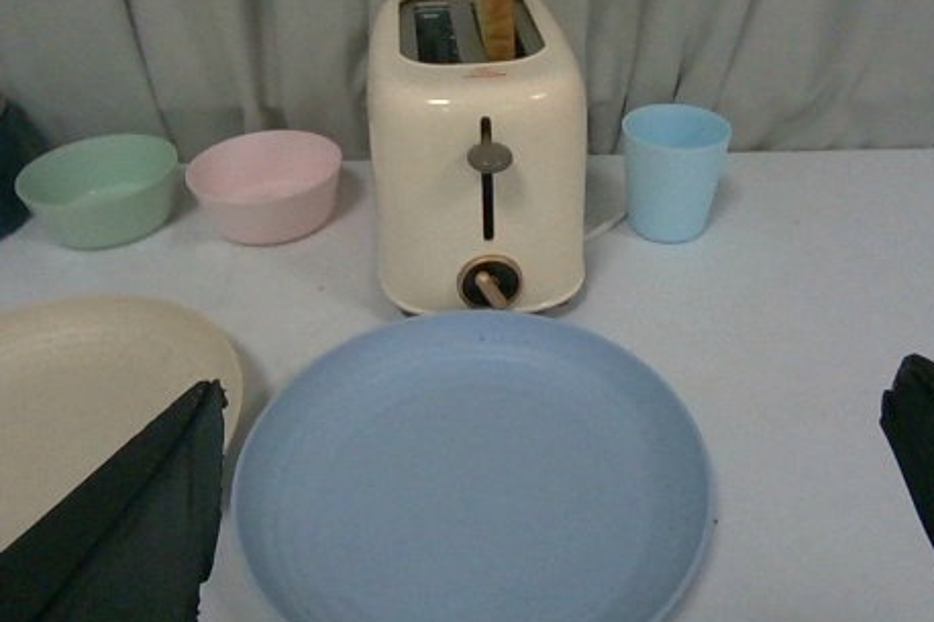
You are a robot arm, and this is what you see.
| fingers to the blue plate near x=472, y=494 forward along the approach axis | 0.20 m |
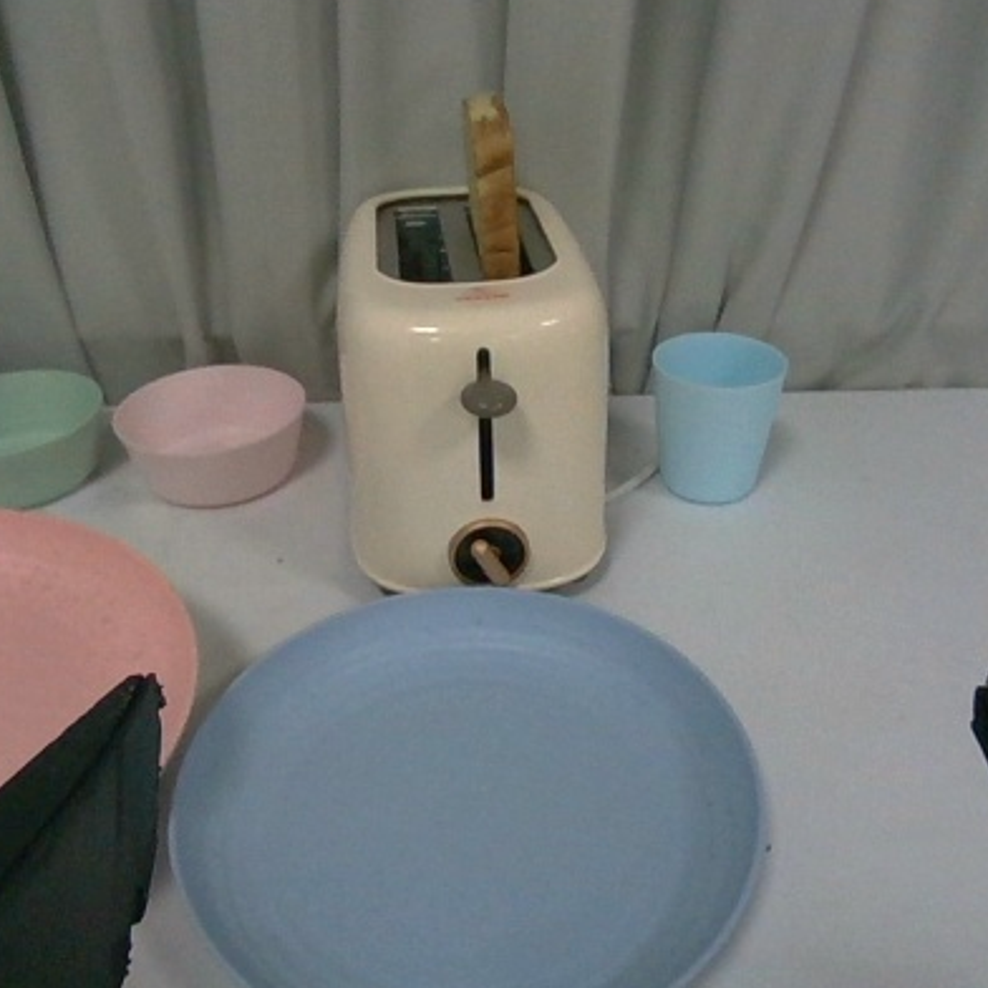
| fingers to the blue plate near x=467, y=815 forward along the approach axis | 0.20 m |
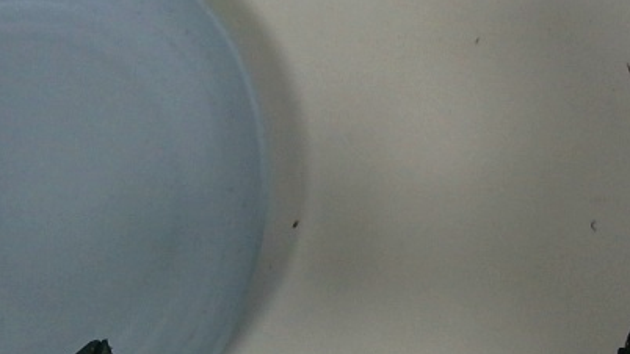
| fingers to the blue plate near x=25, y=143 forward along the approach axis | 0.15 m |
